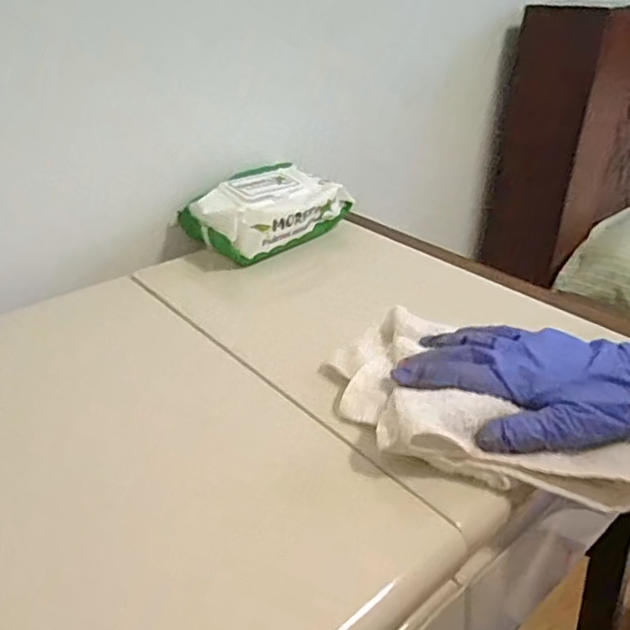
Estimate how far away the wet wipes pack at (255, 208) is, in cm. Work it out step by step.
Edges: (194, 240), (333, 182)
Actual size ≈ 18.3 cm
Size in the image = √((333 − 194)² + (240 − 182)²) = 151 px
Focal length ≈ 590 px
Depth = focal length × actual size ÷ size in the image = 590 × 18.3 ÷ 151 = 71.5 cm
